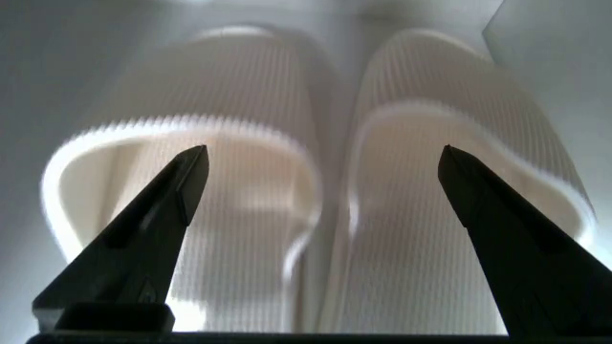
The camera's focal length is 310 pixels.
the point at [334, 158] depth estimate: 20.3 centimetres.
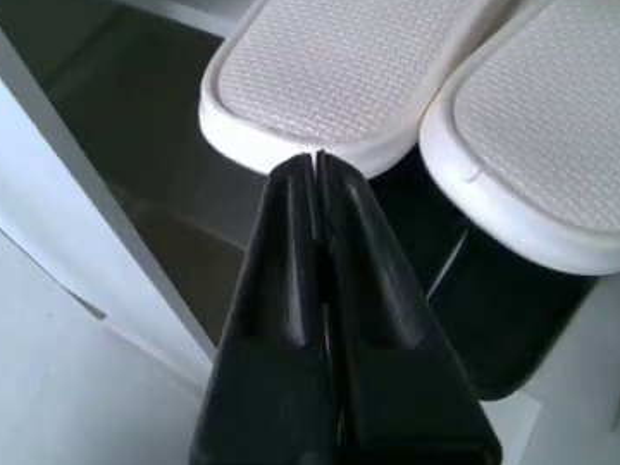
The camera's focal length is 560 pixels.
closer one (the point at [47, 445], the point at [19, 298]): The point at [47, 445].
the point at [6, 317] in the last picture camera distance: 81.6 centimetres.
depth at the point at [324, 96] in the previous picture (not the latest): 22.1 centimetres.
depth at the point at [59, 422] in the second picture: 73.5 centimetres.
